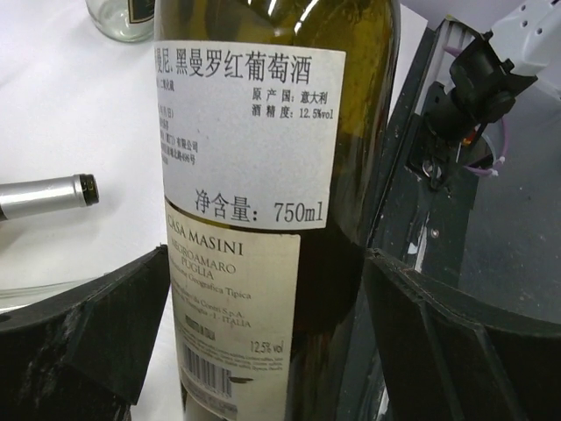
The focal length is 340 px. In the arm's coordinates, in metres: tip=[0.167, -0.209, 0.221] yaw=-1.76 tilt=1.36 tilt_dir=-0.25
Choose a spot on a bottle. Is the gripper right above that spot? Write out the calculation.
Bottle: at (275, 87)
Going straight down, the gripper lands at: (268, 257)
Offset right in the picture ≈ -0.017 m, ignoring height (the point only appears right of the landing spot because of the viewpoint)
Offset up in the picture ≈ 0.011 m
Picture right, in the arm's axes = (cos(yaw), sin(yaw)) = (cos(-1.76), sin(-1.76)) = (-0.188, -0.982)
Picture up, in the arm's axes = (-sin(yaw), cos(yaw)) = (0.982, -0.188)
Move = offset right * picture right + offset up * picture up = -0.017 * (-0.188, -0.982) + 0.011 * (0.982, -0.188) = (0.014, 0.015) m
New position = tip + move = (0.167, -0.209) + (0.014, 0.015) = (0.181, -0.194) m
Distance to move = sqrt(0.014^2 + 0.015^2) = 0.021 m
Lined up (within 0.02 m)? 0.021 >= 0.02, so no
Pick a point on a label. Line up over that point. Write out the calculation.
Label: at (250, 110)
Going straight down, the gripper lands at: (268, 257)
Offset right in the picture ≈ -0.023 m
Offset up in the picture ≈ 0.008 m
Picture right, in the arm's axes = (cos(yaw), sin(yaw)) = (cos(-1.76), sin(-1.76)) = (-0.188, -0.982)
Picture up, in the arm's axes = (-sin(yaw), cos(yaw)) = (0.982, -0.188)
Move = offset right * picture right + offset up * picture up = -0.023 * (-0.188, -0.982) + 0.008 * (0.982, -0.188) = (0.012, 0.021) m
New position = tip + move = (0.167, -0.209) + (0.012, 0.021) = (0.179, -0.188) m
Distance to move = sqrt(0.012^2 + 0.021^2) = 0.024 m
Lined up already (within 0.02 m)? 0.024 >= 0.02, so no
